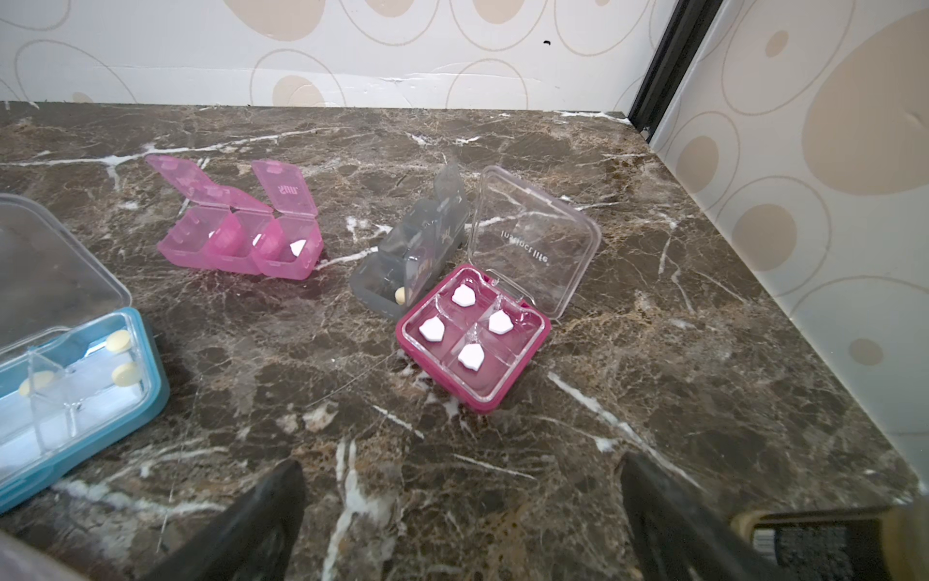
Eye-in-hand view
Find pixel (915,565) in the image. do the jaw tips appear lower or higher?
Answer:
higher
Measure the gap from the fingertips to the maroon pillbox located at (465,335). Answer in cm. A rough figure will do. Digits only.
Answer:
9
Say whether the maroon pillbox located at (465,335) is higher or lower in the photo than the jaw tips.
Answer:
higher
